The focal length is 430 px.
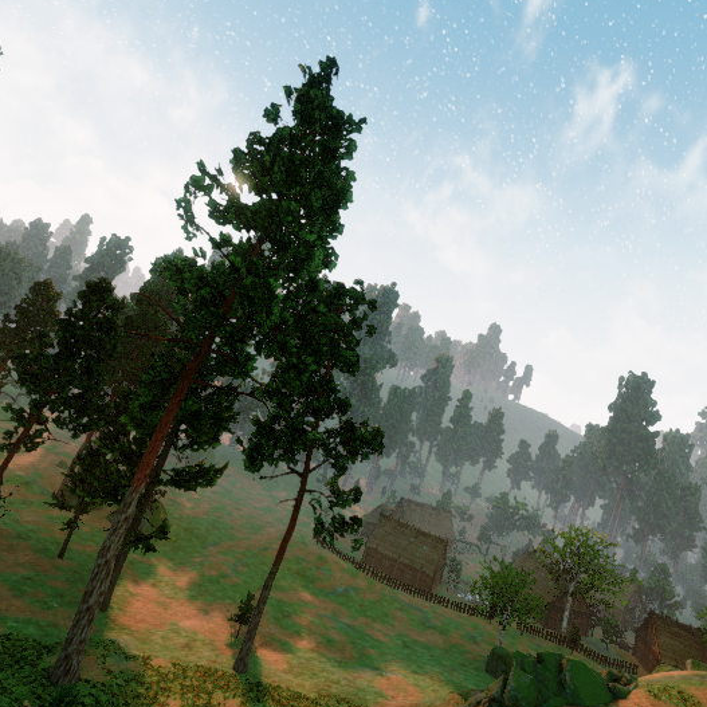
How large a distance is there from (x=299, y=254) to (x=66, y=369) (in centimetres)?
2341

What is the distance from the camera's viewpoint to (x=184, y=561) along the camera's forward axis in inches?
2083

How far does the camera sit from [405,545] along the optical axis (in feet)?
248

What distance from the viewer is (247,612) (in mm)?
38890

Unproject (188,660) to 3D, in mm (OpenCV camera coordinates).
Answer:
(-11659, 21583, 32210)

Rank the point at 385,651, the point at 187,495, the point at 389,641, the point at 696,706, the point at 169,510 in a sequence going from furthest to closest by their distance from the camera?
the point at 187,495 > the point at 169,510 > the point at 389,641 > the point at 385,651 > the point at 696,706

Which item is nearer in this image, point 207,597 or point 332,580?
point 207,597

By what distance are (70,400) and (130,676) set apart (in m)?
21.0

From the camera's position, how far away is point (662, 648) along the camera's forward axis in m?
62.7

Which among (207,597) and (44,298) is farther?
(44,298)

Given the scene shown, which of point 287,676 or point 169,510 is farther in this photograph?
point 169,510

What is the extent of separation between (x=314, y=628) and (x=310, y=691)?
1336 cm

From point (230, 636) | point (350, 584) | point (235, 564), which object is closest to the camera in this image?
point (230, 636)

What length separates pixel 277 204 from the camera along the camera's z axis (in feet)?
90.2

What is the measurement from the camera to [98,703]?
24.8 meters

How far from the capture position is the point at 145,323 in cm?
5983

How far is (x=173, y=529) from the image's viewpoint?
60.8 metres

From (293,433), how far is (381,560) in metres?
53.1

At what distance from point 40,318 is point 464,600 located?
254ft

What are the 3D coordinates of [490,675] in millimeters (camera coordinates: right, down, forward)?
(13566, 31548, 44254)

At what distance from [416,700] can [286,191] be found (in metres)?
38.5

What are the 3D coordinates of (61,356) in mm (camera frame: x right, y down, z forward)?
(-23325, 35, 34929)

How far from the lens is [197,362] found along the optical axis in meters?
30.1
